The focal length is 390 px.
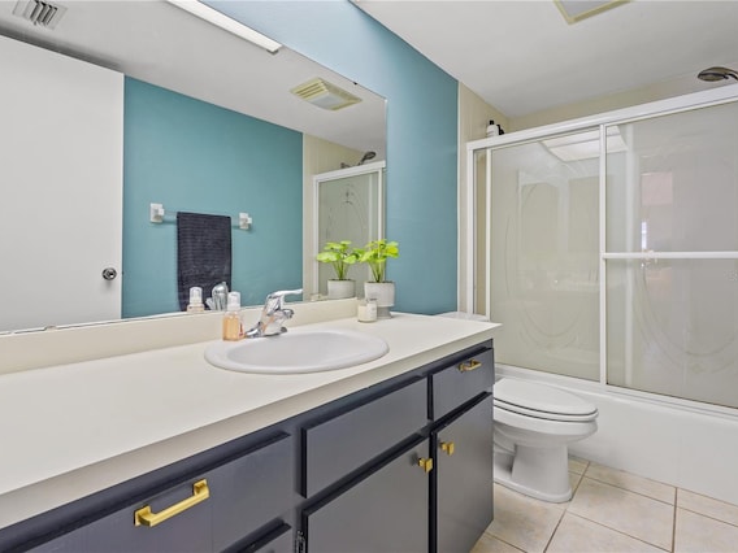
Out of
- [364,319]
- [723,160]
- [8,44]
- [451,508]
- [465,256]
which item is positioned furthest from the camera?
[465,256]

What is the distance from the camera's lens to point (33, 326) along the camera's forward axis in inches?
34.4

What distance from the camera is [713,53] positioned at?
220 cm

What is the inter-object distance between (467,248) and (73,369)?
88.0 inches

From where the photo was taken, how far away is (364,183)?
1785mm

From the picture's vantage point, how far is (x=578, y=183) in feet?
7.71

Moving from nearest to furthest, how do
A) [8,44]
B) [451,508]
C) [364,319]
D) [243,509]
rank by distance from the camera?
[243,509] → [8,44] → [451,508] → [364,319]

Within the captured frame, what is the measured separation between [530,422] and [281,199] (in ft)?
4.58

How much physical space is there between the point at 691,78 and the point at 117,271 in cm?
322

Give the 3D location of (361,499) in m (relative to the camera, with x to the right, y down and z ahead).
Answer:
(-0.02, 0.51, 0.89)

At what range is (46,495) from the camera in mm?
439

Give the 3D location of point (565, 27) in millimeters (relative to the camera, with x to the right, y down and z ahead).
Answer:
(976, -1236, 1959)

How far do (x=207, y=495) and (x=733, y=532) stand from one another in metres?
2.10

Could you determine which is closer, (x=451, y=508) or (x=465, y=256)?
(x=451, y=508)

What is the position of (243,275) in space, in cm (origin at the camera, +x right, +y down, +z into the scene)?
(-43, 0, 131)

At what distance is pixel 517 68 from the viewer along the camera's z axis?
2342mm

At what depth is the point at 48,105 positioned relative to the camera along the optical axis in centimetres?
89

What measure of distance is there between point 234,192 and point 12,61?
59 cm

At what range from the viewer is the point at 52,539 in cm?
45

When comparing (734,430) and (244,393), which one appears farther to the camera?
(734,430)

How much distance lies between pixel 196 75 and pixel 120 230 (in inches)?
21.0

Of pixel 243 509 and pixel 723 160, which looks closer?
pixel 243 509

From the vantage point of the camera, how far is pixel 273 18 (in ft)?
4.51
